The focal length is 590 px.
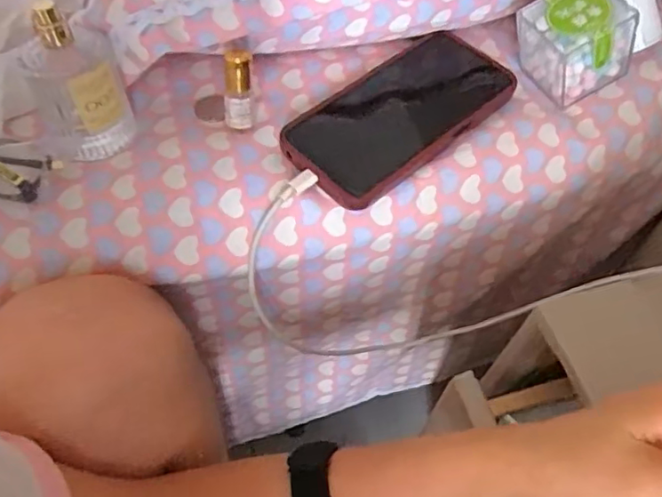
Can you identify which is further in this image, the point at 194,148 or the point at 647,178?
the point at 647,178

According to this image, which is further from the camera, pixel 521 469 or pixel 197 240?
pixel 197 240

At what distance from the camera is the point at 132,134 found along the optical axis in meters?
0.393

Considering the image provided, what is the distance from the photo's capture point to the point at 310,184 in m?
0.365

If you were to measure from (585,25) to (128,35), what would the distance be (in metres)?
0.291

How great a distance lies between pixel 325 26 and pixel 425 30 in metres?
0.080

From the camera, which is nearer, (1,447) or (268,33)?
(1,447)

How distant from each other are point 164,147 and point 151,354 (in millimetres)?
137

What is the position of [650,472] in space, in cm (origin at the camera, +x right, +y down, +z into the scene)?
(13.6, 9.5, 24.9)

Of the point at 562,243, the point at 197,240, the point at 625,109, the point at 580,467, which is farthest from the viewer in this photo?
the point at 562,243

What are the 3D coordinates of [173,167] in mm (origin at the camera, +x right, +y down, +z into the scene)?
(-98, -51, 365)

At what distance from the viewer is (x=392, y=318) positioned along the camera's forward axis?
492 millimetres

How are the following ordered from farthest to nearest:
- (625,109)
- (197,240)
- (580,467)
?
(625,109) > (197,240) > (580,467)

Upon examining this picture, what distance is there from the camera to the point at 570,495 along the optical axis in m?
0.259

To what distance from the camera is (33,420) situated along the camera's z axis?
29.6 cm

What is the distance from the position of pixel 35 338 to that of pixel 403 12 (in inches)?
12.03

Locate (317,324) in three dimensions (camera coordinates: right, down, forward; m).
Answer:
(-0.010, 0.060, 0.459)

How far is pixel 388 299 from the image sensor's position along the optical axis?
18.15 inches

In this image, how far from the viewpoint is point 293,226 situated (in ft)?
1.213

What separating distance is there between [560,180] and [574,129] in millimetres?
41

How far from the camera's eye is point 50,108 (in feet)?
1.288

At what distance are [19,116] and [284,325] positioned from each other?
9.22 inches

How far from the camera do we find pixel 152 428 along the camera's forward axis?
0.324 metres
